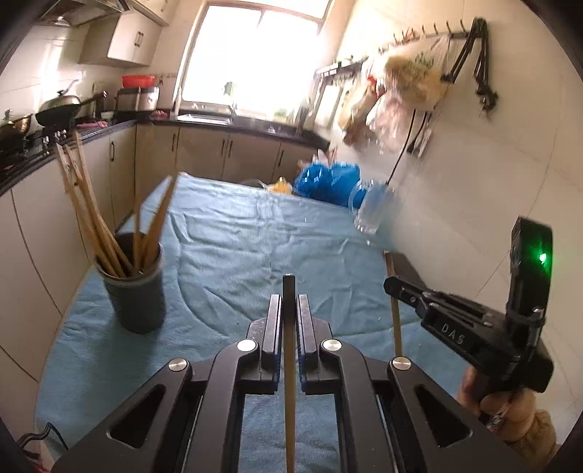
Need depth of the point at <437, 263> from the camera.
58.4 cm
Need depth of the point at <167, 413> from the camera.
4.0 cm
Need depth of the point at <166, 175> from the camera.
145.1 cm
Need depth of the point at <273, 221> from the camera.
55.2 cm
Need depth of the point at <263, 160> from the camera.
152.6 cm
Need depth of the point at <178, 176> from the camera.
21.7 cm
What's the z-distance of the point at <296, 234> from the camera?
53.1 cm
